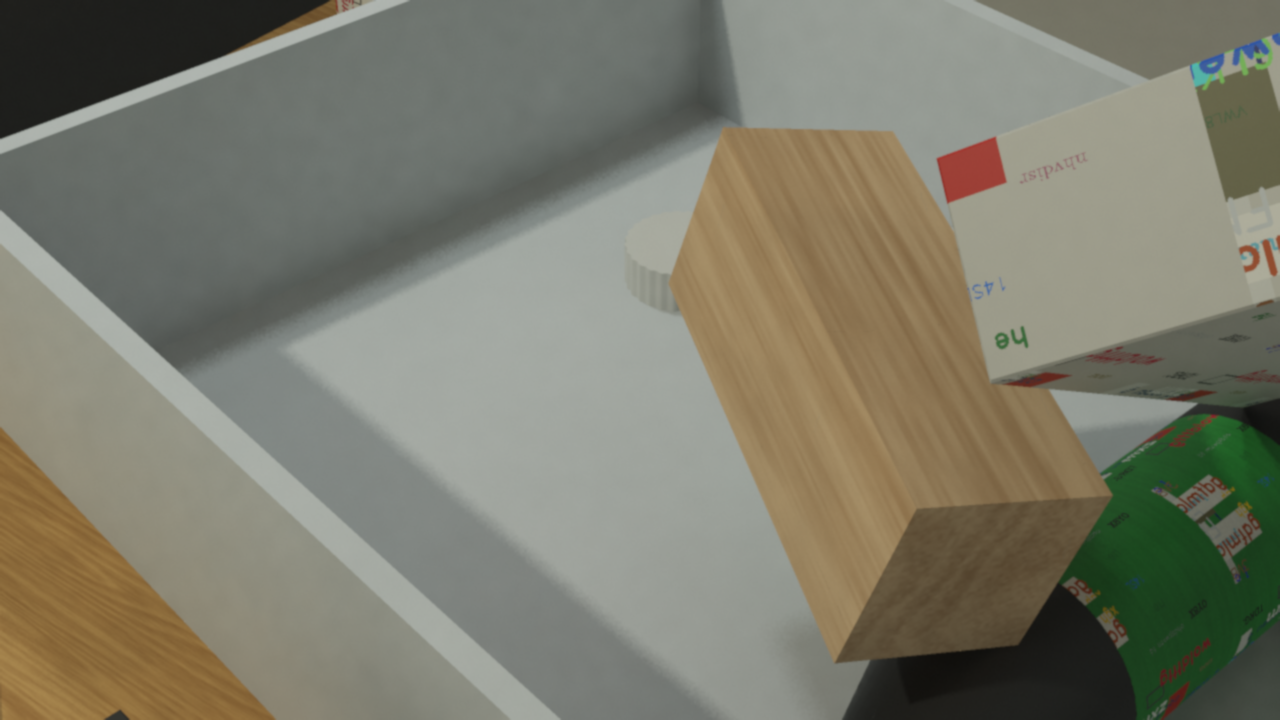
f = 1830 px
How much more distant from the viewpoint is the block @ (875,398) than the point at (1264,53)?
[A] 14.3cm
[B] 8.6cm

B

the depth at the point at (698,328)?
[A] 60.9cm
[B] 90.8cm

A

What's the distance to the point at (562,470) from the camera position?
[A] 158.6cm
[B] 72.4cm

B

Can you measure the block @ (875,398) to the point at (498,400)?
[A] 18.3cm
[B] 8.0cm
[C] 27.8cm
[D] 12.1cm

C

